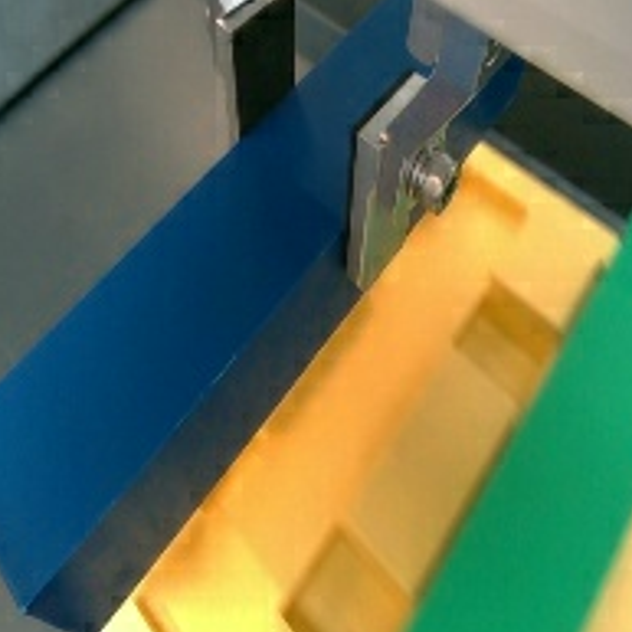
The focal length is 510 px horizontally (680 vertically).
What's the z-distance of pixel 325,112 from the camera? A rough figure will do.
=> Pixel 325,112 sits about 16 cm away.
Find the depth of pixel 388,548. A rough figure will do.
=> It's 18 cm away.
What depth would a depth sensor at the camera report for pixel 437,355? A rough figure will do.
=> Roughly 21 cm.
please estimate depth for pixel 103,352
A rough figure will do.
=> Somewhere near 12 cm.
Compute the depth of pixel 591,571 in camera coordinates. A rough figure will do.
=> Estimated at 15 cm.
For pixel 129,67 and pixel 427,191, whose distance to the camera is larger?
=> Farther: pixel 129,67
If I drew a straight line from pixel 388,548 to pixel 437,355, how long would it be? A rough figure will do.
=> They're about 6 cm apart.
